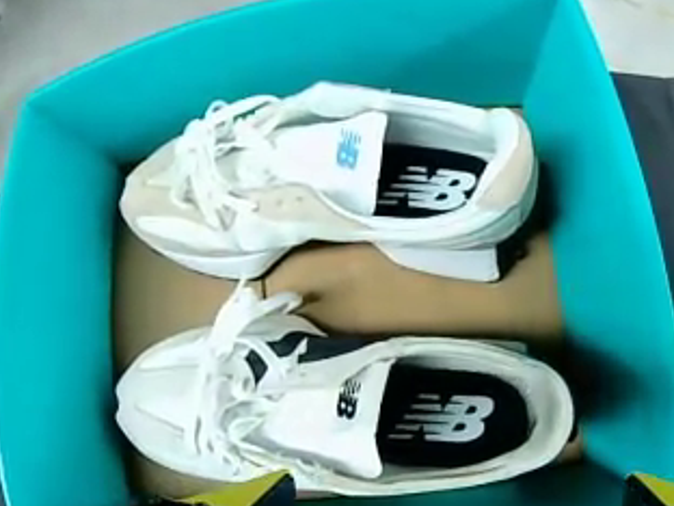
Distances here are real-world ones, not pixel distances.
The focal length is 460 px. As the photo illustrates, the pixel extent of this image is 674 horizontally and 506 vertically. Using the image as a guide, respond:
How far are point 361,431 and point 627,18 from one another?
1689mm

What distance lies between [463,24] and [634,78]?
20.8 centimetres

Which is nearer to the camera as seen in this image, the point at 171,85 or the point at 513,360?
the point at 513,360

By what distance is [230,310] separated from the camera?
254 mm

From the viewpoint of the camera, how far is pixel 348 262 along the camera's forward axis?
0.325 m

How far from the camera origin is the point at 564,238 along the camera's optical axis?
270 mm

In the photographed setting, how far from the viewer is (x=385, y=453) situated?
240mm

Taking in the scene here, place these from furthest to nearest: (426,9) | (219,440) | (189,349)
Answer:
(189,349), (426,9), (219,440)

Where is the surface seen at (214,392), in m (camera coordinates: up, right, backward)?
(-0.073, -0.071, -0.238)

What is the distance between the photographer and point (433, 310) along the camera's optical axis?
30.5 cm

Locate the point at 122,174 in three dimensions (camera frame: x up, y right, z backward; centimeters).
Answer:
(7.7, -20.4, -38.8)

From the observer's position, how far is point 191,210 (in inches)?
10.94

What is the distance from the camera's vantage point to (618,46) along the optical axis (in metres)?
1.187

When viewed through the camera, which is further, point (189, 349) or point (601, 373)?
point (189, 349)

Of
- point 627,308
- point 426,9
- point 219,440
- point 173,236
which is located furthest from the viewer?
point 173,236

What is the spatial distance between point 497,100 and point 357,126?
0.148 meters

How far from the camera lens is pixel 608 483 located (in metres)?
0.199

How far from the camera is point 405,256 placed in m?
0.290

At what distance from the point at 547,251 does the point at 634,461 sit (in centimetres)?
16.2

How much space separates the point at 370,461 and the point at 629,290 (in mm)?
146

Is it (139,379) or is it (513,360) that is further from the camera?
(139,379)

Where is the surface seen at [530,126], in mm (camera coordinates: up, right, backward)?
(101, 142, -318)

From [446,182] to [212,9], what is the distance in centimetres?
163.8
